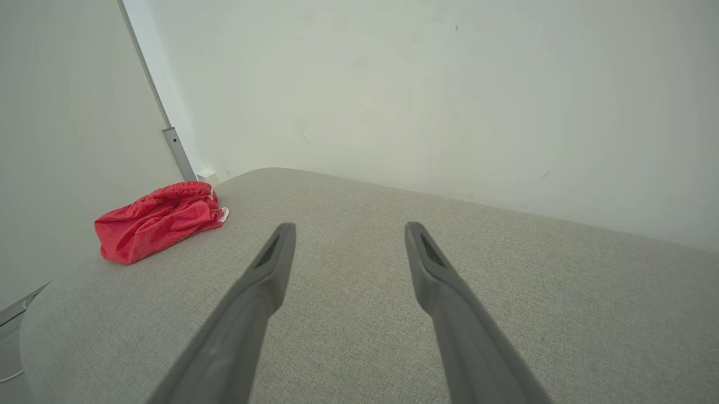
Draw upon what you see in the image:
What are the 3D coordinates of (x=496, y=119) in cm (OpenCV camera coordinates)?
(24.0, -14.1, 47.8)

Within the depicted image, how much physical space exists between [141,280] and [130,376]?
0.135m

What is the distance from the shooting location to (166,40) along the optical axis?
0.872 meters

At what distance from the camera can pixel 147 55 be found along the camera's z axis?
0.870m

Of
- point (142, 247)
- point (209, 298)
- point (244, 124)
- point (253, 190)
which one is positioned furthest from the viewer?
point (244, 124)

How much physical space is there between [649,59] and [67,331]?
773 millimetres

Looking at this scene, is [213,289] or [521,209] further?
[521,209]

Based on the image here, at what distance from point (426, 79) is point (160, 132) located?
0.941 metres

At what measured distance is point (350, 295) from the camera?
0.273 m

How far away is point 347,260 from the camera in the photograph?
0.316 m

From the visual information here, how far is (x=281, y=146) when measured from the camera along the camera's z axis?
2.640 ft

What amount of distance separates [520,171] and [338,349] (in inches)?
17.44

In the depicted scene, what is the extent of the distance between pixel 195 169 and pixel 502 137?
108.4 centimetres

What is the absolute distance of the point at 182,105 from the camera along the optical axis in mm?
991

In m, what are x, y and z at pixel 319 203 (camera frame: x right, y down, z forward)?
(-0.062, 0.004, 0.442)

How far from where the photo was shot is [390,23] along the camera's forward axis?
0.500m

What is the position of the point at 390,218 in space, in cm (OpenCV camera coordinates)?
(4.4, 2.5, 38.5)

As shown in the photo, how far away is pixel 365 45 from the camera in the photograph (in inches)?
21.37

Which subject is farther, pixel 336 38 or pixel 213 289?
pixel 336 38

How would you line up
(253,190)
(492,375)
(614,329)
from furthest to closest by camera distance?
(253,190)
(614,329)
(492,375)

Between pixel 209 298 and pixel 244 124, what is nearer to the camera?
pixel 209 298

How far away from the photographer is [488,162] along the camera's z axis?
51.7 cm

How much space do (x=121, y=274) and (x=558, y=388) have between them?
1.561 ft
